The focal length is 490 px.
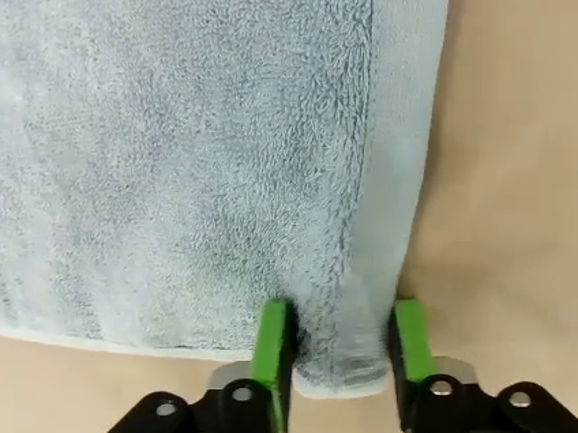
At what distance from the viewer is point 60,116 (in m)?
0.146

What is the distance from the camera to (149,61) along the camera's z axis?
132 mm

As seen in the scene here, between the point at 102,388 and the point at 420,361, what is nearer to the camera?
the point at 420,361

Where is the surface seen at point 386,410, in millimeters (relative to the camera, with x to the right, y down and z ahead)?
(34, 71, 169)

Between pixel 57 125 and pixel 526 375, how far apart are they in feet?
0.584

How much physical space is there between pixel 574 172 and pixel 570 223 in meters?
0.016

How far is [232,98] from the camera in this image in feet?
0.433

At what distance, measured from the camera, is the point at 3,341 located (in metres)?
0.206

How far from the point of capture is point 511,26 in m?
0.108

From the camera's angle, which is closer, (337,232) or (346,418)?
(337,232)

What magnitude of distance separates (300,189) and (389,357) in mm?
63

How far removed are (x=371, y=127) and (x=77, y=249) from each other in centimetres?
11.2

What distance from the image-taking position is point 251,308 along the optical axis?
161 millimetres

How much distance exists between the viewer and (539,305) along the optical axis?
13.9 cm

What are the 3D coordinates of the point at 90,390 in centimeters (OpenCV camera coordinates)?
(-9.1, 7.8, 20.3)

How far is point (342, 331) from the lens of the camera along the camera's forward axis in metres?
0.154

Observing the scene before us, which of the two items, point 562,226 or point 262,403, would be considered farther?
point 562,226

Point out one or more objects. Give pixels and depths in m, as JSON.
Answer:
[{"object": "towel", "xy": [180, 94], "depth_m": 0.135}]
